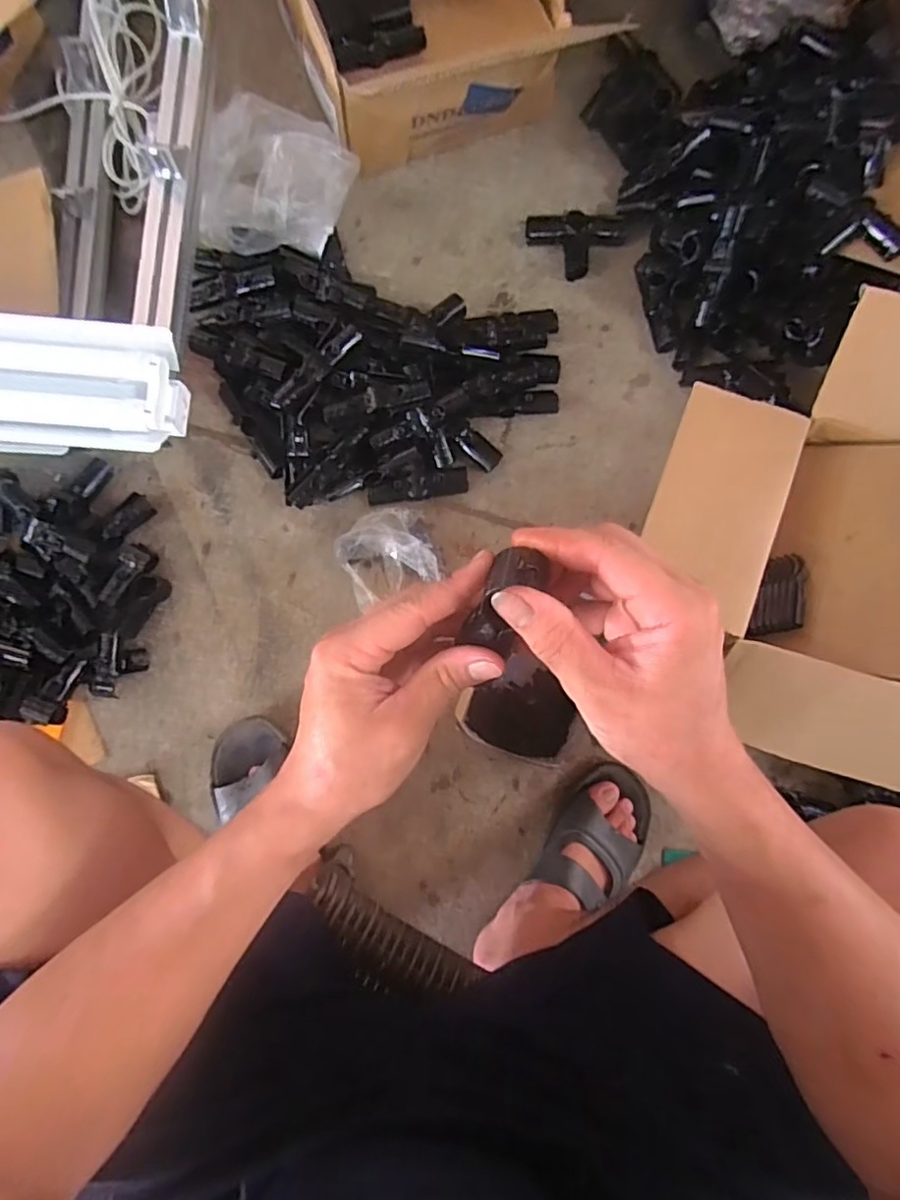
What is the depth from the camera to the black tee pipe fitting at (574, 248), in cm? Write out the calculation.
Opposite edges: (524, 239), (626, 239)
Actual size across the line of sight ≈ 13.8 cm
Size in the image = 626 − 524 = 102 px
Focal length ≈ 590 px
Distance from the camera = focal length × actual size / size in the image = 590 × 13.8 / 102 = 79.8 cm
